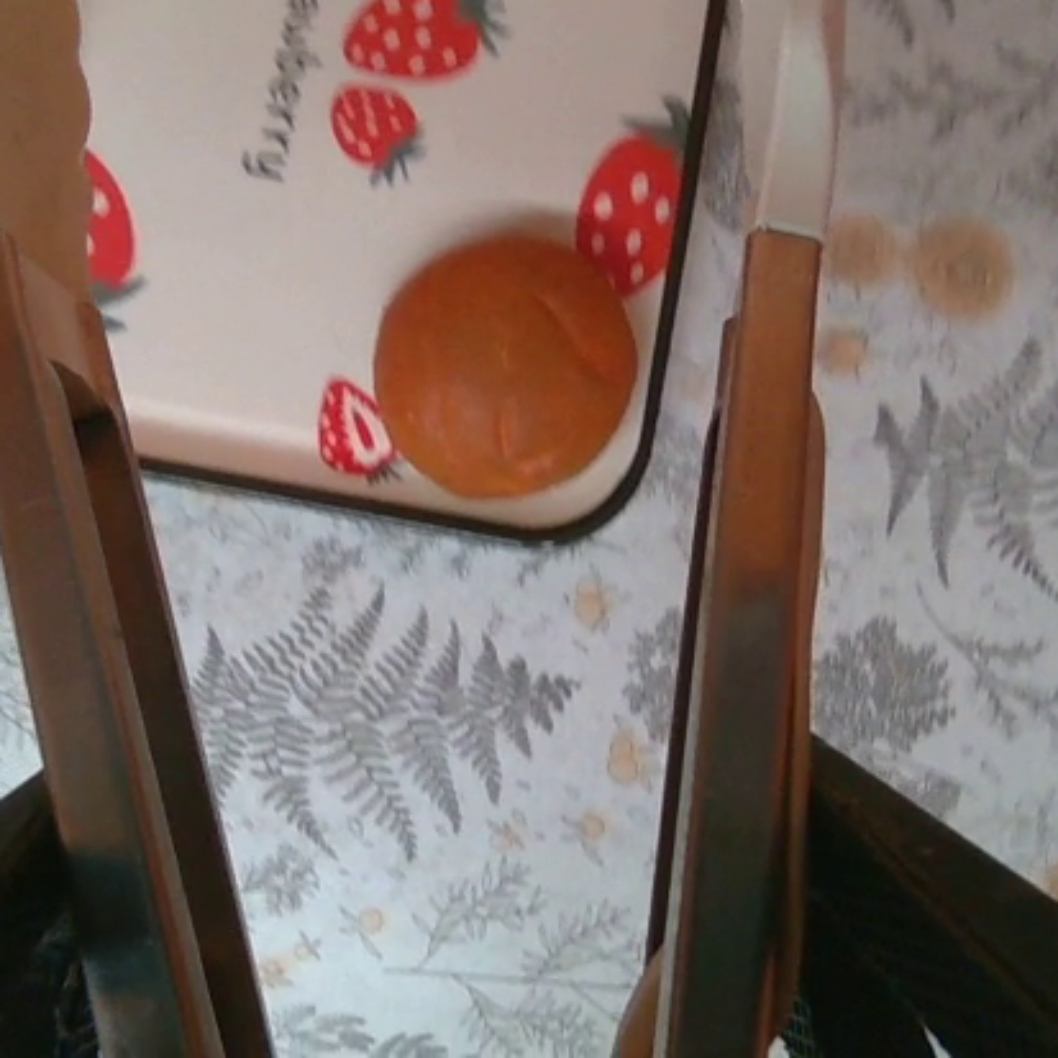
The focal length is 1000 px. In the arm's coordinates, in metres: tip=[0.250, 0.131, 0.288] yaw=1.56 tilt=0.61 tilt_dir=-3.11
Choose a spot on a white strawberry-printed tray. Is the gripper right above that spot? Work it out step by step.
White strawberry-printed tray: at (377, 44)
Going straight down, the gripper lands at: (455, 641)
Offset right in the picture ~ -0.028 m
Offset up in the picture ~ 0.234 m
Picture right, in the arm's axes = (cos(yaw), sin(yaw)) = (cos(1.56), sin(1.56)) = (0.011, 1.000)
Picture up, in the arm's axes = (-sin(yaw), cos(yaw)) = (-1.000, 0.011)
Move = offset right * picture right + offset up * picture up = -0.028 * (0.011, 1.000) + 0.234 * (-1.000, 0.011) = (-0.234, -0.025) m
Target = tip + move = (0.250, 0.131) + (-0.234, -0.025) = (0.016, 0.106) m
Length of the move = sqrt((-0.234)**2 + (-0.025)**2) = 0.235 m
Lined up (within 0.02 m)? 0.235 >= 0.02, so no
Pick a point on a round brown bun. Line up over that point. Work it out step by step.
Round brown bun: at (503, 347)
Going straight down, the gripper lands at: (455, 641)
Offset right in the picture ~ 0.017 m
Offset up in the picture ~ 0.099 m
Picture right, in the arm's axes = (cos(yaw), sin(yaw)) = (cos(1.56), sin(1.56)) = (0.011, 1.000)
Picture up, in the arm's axes = (-sin(yaw), cos(yaw)) = (-1.000, 0.011)
Move = offset right * picture right + offset up * picture up = 0.017 * (0.011, 1.000) + 0.099 * (-1.000, 0.011) = (-0.099, 0.018) m
Target = tip + move = (0.250, 0.131) + (-0.099, 0.018) = (0.151, 0.149) m
Length of the move = sqrt((-0.099)**2 + 0.018**2) = 0.101 m
Lined up to begin with (within 0.02 m)? 0.101 >= 0.02, so no
